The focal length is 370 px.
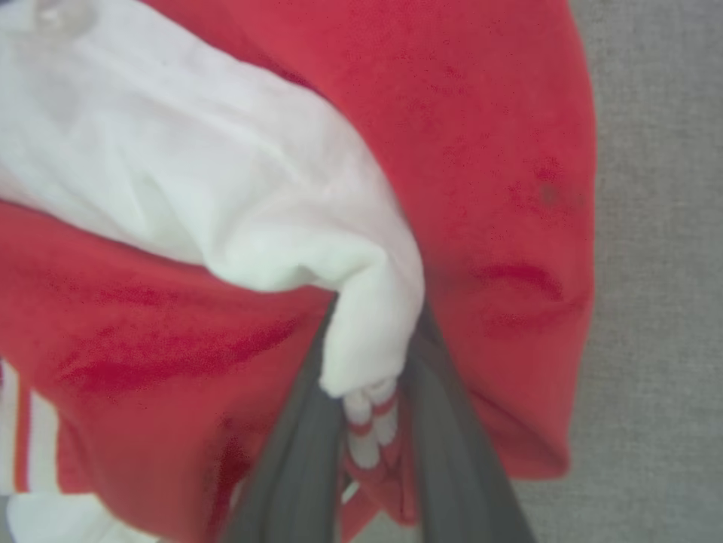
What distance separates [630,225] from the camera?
0.348 feet

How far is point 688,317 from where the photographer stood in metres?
0.102

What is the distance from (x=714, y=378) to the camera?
10.0 centimetres

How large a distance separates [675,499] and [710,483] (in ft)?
0.038

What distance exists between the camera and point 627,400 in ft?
0.349

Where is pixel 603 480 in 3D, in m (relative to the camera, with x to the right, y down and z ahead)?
(0.075, 0.065, 0.108)

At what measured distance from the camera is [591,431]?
0.109 meters

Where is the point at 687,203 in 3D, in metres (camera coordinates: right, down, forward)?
(0.100, -0.021, 0.102)

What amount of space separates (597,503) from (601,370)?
0.042 meters

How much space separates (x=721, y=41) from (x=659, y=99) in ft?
0.095

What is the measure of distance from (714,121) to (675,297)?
0.057 metres

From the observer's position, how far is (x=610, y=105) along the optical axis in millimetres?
108

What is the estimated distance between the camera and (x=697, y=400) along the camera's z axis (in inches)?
4.00

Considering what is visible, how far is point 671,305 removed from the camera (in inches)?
4.07

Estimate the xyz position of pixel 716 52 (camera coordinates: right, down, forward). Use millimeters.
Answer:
(113, -70, 101)

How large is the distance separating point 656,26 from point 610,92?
0.028m

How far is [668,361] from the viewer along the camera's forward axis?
10.3cm
